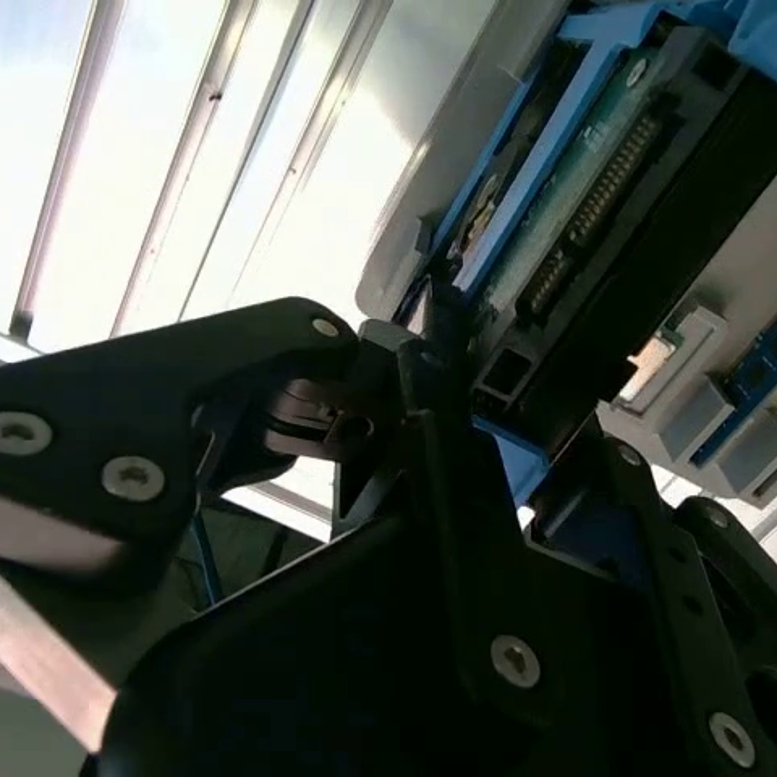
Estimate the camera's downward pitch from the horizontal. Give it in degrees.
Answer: 60
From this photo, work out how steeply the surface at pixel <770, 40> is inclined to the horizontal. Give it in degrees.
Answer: 11
